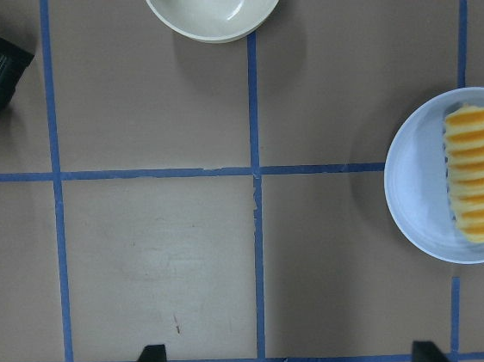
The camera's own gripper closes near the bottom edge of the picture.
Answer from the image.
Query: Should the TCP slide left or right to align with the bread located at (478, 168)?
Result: Right, judging by the image.
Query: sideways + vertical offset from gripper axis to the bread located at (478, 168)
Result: Move 227 millimeters to the right and 69 millimeters up.
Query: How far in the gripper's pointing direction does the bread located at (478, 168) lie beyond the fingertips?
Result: That'd be 284 millimeters.
